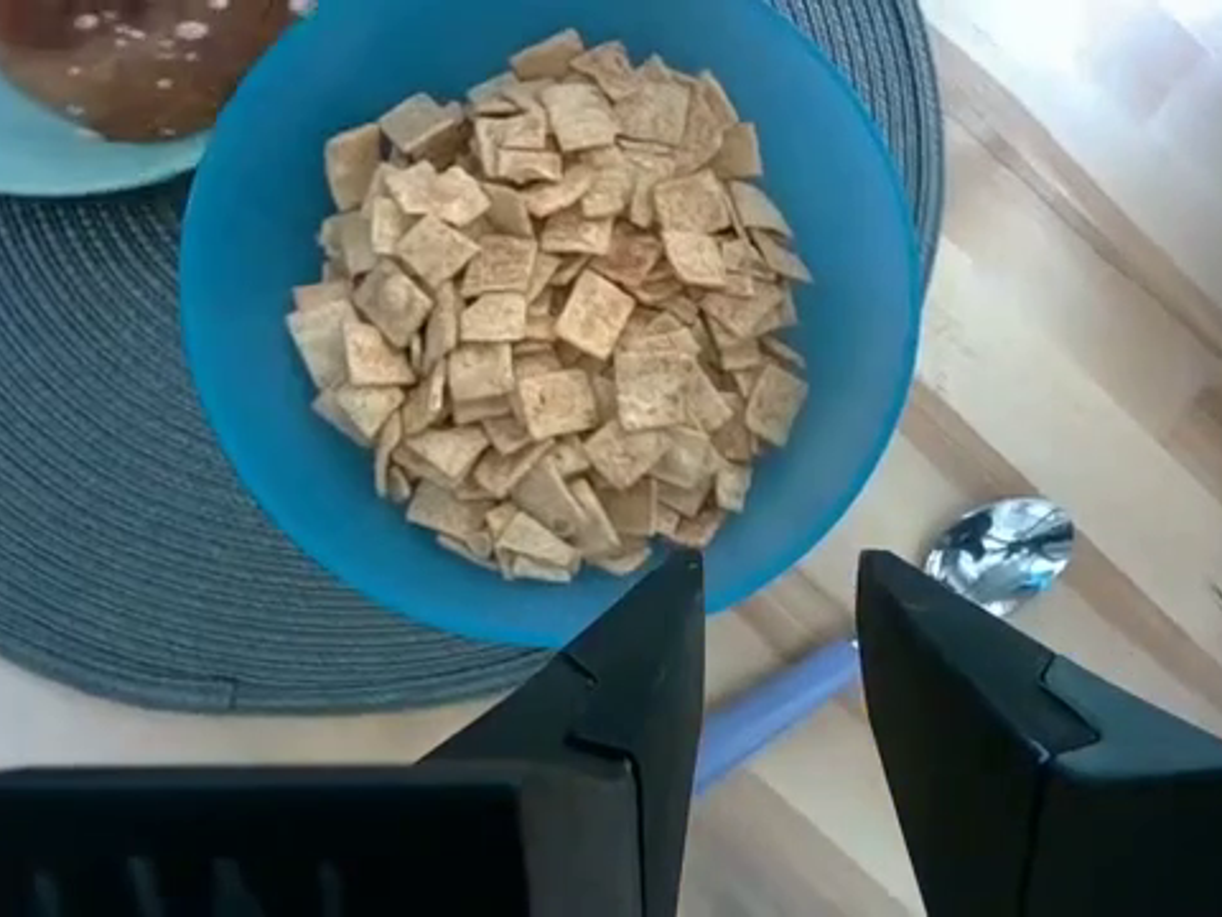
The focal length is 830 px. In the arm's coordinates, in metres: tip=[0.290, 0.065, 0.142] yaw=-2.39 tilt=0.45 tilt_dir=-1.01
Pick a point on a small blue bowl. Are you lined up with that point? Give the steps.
Small blue bowl: at (548, 281)
Going straight down, the gripper lands at: (731, 567)
Gap right in the picture ≈ -0.050 m
Gap up in the picture ≈ 0.078 m
Picture right, in the arm's axes = (cos(yaw), sin(yaw)) = (cos(-2.39), sin(-2.39)) = (-0.731, -0.683)
Picture up, in the arm's axes = (-sin(yaw), cos(yaw)) = (0.683, -0.731)
Move = gap right × picture right + gap up × picture up = -0.050 × (-0.731, -0.683) + 0.078 × (0.683, -0.731) = (0.090, -0.023) m
Goal = tip + move = (0.290, 0.065) + (0.090, -0.023) = (0.380, 0.042) m
Length of the move = √(0.090² + (-0.023)²) = 0.093 m
Lined up (within 0.02 m)? 0.093 ≥ 0.02, so no
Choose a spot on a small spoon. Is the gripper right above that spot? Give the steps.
Small spoon: at (1001, 551)
Going straight down, the gripper lands at: (731, 567)
Gap right in the picture ≈ 0.092 m
Gap up in the picture ≈ 0.003 m
Picture right, in the arm's axes = (cos(yaw), sin(yaw)) = (cos(-2.39), sin(-2.39)) = (-0.731, -0.683)
Picture up, in the arm's axes = (-sin(yaw), cos(yaw)) = (0.683, -0.731)
Move = gap right × picture right + gap up × picture up = 0.092 × (-0.731, -0.683) + 0.003 × (0.683, -0.731) = (-0.065, -0.065) m
Goal = tip + move = (0.290, 0.065) + (-0.065, -0.065) = (0.225, 0.000) m
Length of the move = √((-0.065)² + (-0.065)²) = 0.092 m
Lined up (within 0.02 m)? 0.092 ≥ 0.02, so no
